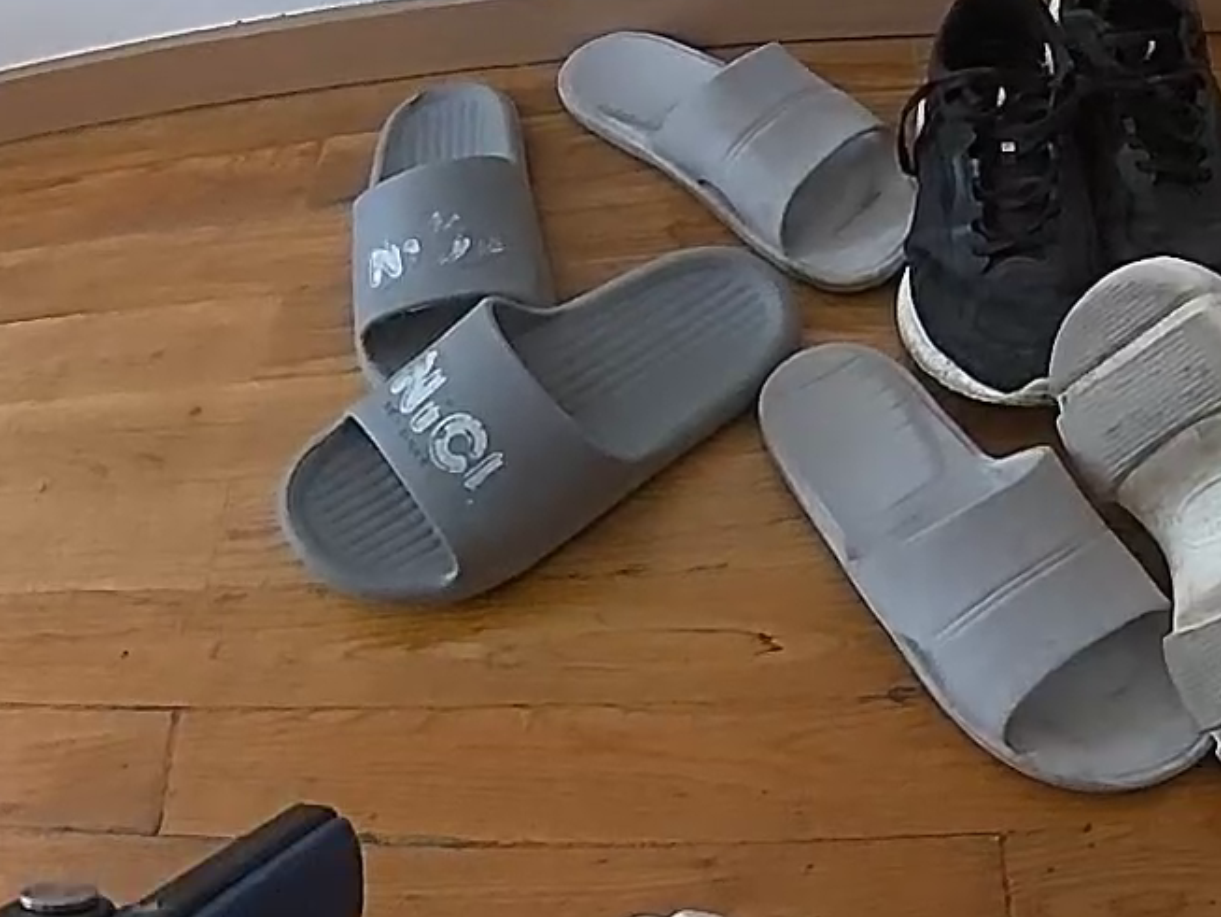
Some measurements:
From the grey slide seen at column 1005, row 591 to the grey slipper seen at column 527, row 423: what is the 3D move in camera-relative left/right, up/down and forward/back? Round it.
0.20 m left / 0.07 m up / 0.04 m forward
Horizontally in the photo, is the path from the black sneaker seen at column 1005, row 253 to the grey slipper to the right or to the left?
left
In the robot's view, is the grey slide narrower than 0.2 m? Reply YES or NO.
YES
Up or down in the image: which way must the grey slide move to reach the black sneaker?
up
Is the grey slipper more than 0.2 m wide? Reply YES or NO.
NO
